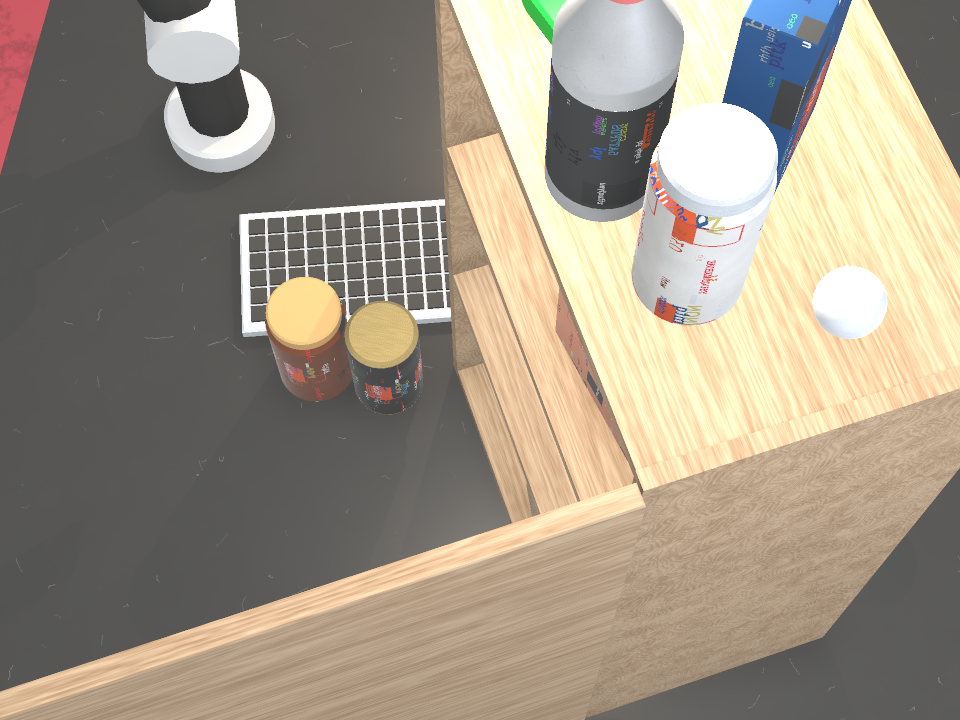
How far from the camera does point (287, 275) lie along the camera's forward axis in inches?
62.27

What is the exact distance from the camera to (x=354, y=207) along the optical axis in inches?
63.42

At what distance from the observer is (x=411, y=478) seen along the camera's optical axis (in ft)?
4.965

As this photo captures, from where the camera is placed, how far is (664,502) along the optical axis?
87.3 centimetres

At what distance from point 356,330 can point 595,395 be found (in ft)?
1.362

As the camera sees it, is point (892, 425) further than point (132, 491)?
No

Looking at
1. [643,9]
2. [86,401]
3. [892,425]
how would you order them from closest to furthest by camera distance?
1. [643,9]
2. [892,425]
3. [86,401]

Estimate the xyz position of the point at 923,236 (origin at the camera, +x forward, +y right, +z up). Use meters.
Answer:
(0.898, 0.247, 0.069)

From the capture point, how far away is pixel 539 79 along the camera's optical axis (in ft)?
3.082

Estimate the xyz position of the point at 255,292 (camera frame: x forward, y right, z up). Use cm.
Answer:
(157.1, -21.9, 6.6)

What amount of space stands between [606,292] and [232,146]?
81.5cm

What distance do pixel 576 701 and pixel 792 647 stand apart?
260 mm

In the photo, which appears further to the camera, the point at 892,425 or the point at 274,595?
the point at 274,595

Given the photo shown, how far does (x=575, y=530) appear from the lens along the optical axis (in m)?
0.834

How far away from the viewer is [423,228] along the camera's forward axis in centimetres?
159.8

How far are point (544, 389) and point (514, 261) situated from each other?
0.098 m

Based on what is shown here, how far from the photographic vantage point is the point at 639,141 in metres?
0.828
